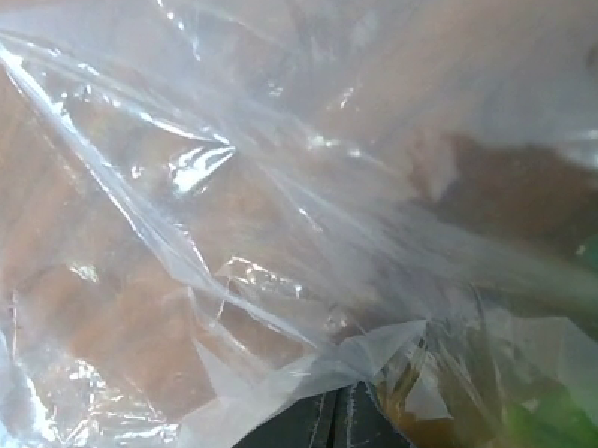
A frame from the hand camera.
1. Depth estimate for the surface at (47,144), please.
Depth: 0.139 metres.
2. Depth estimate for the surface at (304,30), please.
Depth: 0.096 metres.
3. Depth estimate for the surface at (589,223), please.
Depth: 0.089 metres.
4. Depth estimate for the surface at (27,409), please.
Depth: 0.179 metres.
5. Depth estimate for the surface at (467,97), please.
Depth: 0.088 metres.
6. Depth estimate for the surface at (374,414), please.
Depth: 0.100 metres.
